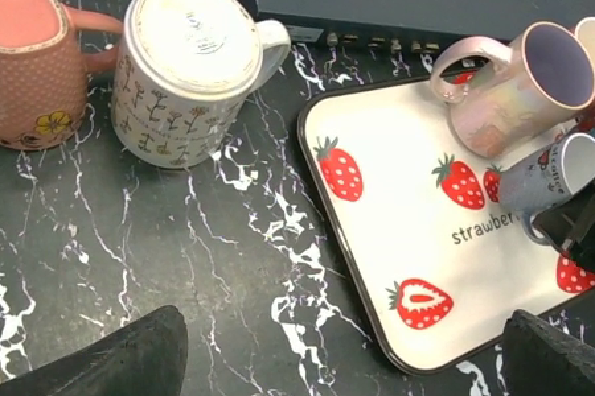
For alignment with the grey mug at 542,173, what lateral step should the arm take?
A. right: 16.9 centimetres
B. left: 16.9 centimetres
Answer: A.
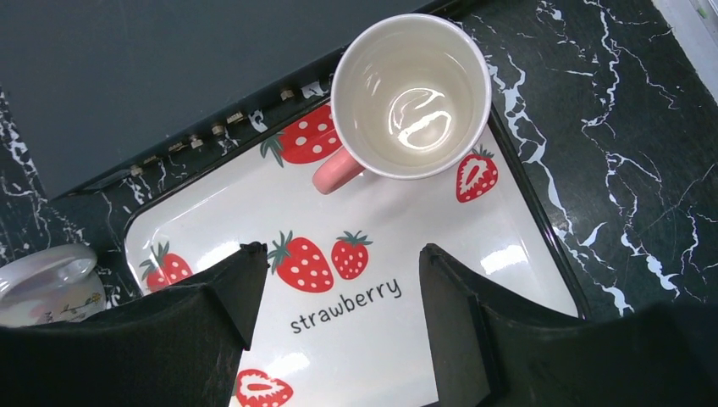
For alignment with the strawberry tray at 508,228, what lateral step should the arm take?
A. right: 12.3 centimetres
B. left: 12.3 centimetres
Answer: A.
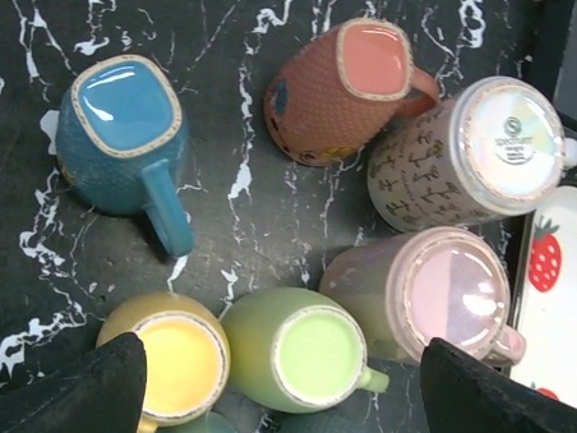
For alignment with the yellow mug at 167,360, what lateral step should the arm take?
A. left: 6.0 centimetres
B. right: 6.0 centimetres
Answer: A.
